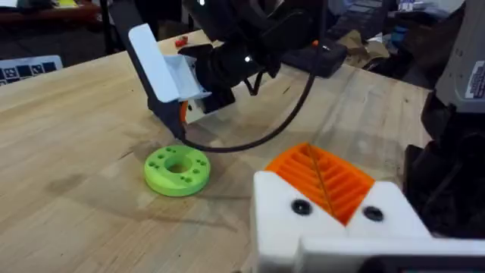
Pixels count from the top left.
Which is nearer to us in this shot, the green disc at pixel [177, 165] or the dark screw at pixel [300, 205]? The dark screw is closer.
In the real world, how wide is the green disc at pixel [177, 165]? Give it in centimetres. About 9 cm across.
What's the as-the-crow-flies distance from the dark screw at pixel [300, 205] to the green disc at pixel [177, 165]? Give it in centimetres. The distance is about 31 cm.
